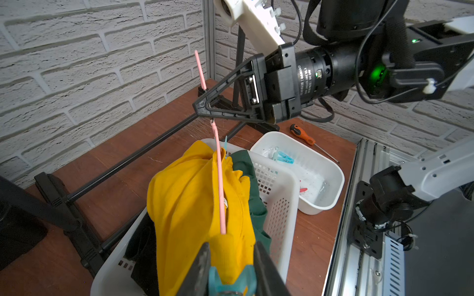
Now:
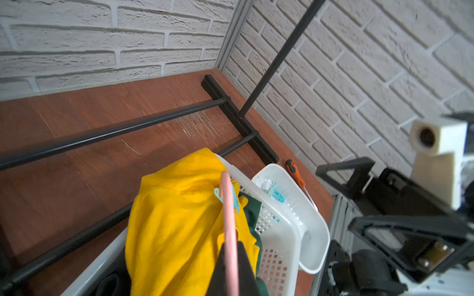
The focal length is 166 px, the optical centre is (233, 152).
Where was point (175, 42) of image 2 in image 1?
[167, 74]
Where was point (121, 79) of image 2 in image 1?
[140, 118]
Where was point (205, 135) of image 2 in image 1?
[209, 133]
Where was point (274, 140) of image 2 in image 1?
hidden
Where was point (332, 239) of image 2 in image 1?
[359, 180]
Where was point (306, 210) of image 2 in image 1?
[316, 161]
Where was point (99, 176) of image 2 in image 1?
[138, 183]
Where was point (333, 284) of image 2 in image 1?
[363, 219]
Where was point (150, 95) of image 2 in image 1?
[161, 120]
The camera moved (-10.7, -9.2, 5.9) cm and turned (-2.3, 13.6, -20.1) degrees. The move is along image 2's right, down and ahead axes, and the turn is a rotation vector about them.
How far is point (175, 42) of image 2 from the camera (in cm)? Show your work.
In image 1: (167, 74)
Lens distortion: small, but non-square pixels can throw off triangulation
Estimated depth ≈ 52.8 cm
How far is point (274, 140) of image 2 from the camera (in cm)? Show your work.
In image 1: hidden, so can't triangulate
Estimated depth ≈ 66.5 cm
